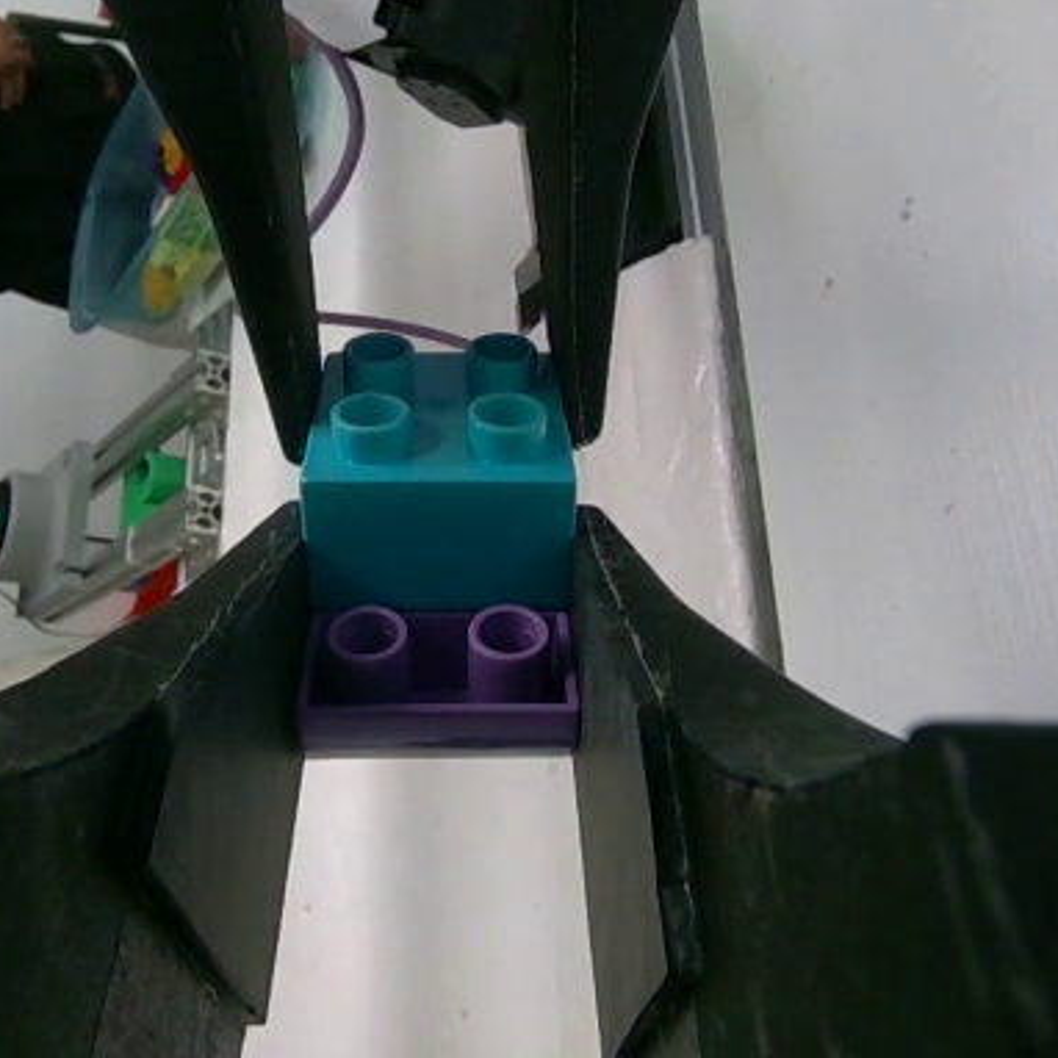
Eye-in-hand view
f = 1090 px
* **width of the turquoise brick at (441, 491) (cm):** 3.0
